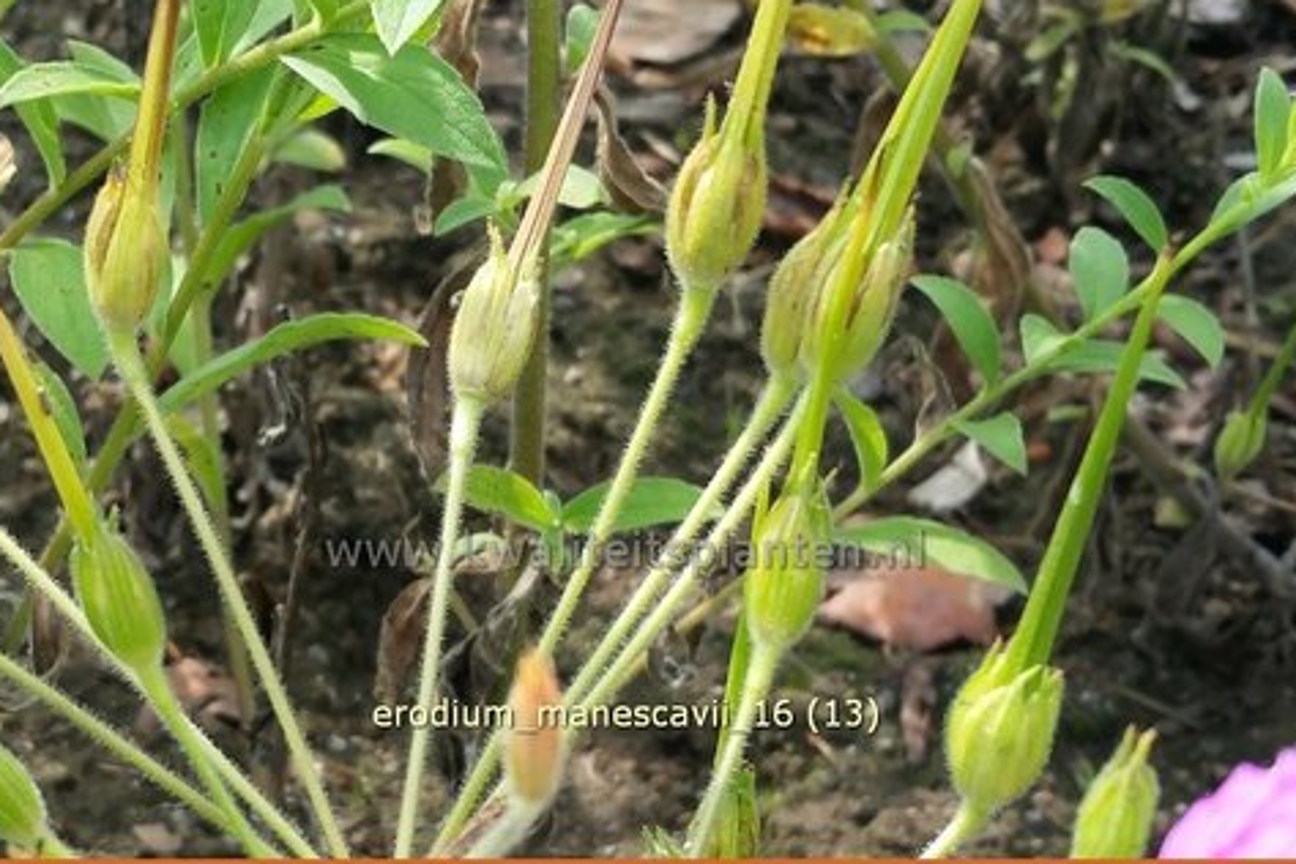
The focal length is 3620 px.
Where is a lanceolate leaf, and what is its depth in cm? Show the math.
Location: (285, 345)
Opposite edges: (159, 400), (416, 332)
Apparent span = √((416 − 159)² + (400 − 332)²) = 266 px
True span ≈ 2.3 cm
Depth = focal length × true span / apparent span = 3620 × 2.3 / 266 = 31.3 cm
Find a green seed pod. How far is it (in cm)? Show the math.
Location: (714, 206)
Opposite edges: (695, 291), (731, 129)
Apparent span = √((731 − 695)² + (291 − 129)²) = 166 px
True span ≈ 1.2 cm
Depth = focal length × true span / apparent span = 3620 × 1.2 / 166 = 26.2 cm
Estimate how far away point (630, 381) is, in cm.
46.5
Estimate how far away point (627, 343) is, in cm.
47.2
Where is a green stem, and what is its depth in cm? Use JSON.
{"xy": [540, 143], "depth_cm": 34.4}
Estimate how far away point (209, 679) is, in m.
0.413
